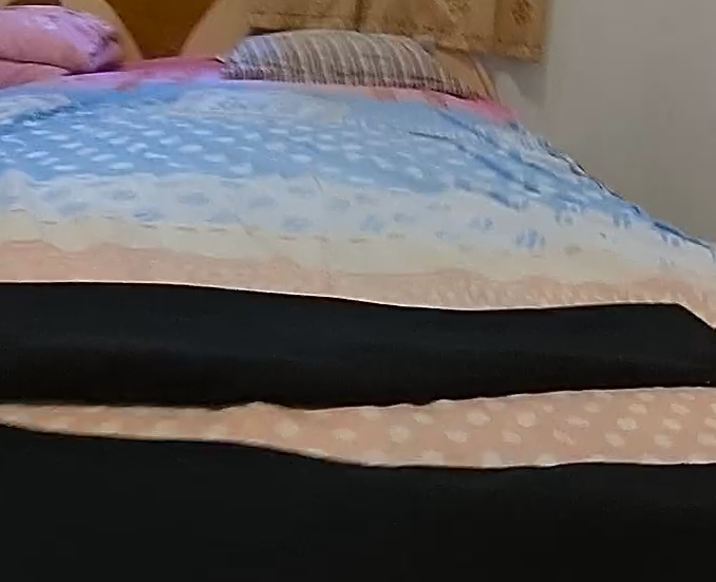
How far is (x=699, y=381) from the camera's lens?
1.073 feet

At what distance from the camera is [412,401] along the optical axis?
0.311 metres

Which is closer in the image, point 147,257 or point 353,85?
point 147,257

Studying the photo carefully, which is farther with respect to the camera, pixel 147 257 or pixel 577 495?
pixel 147 257

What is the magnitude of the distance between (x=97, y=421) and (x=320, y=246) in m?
0.292

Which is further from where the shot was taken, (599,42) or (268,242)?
(599,42)

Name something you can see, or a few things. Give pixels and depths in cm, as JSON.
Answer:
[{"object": "pants", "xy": [263, 577], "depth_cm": 20.0}]

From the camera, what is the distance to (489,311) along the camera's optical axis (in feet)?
1.380

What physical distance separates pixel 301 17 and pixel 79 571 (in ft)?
5.916

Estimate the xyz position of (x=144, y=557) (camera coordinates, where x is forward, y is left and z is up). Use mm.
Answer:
(202, 74, -91)

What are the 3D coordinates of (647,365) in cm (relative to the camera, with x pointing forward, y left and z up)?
(32.8, -15.9, -3.6)

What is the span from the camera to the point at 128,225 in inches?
21.41

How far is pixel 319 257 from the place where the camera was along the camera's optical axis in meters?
0.513

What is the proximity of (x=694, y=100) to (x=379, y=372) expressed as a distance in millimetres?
1929

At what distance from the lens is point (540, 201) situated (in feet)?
2.341

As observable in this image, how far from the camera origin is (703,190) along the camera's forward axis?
5.789ft

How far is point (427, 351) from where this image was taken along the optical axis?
33.3cm

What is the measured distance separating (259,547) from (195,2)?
1.860 meters
